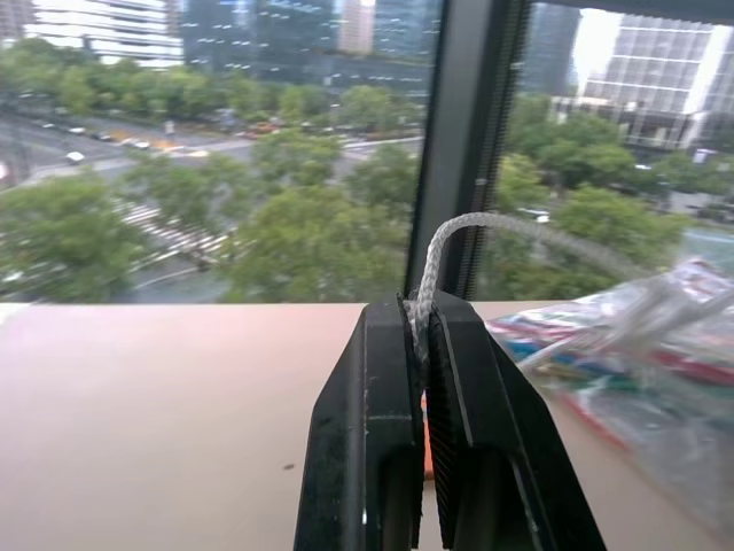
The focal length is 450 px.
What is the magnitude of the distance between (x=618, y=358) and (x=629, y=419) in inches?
2.26

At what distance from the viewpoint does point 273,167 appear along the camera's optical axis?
3.270 ft

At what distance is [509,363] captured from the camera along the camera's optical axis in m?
0.07

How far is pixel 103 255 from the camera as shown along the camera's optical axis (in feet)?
3.13

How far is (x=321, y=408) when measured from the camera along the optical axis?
0.218 feet

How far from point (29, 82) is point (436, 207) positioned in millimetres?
787

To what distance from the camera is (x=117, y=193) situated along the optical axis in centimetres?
92.3

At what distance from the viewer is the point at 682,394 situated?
1.173 feet

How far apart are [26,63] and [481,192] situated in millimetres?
843

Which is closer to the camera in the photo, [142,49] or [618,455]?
[618,455]

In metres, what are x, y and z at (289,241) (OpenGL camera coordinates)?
(-0.181, 0.082, -1.073)

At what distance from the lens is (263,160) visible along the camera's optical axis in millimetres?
984

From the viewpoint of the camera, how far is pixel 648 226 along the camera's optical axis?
3.714 feet

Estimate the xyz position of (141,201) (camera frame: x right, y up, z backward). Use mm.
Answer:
(-471, 157, -944)

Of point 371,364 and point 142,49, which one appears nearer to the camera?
point 371,364

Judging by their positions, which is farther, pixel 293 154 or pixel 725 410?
pixel 293 154

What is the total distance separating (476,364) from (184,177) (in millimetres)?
993

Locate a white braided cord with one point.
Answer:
[432,261]
